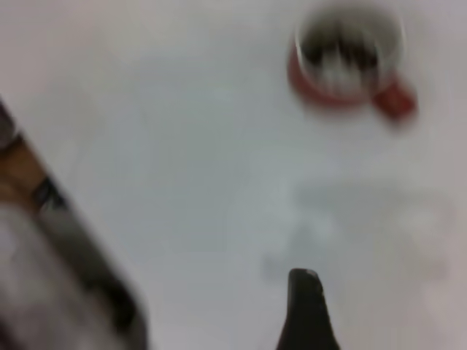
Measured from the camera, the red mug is 0.362 m away.
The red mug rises 0.087 m from the table.
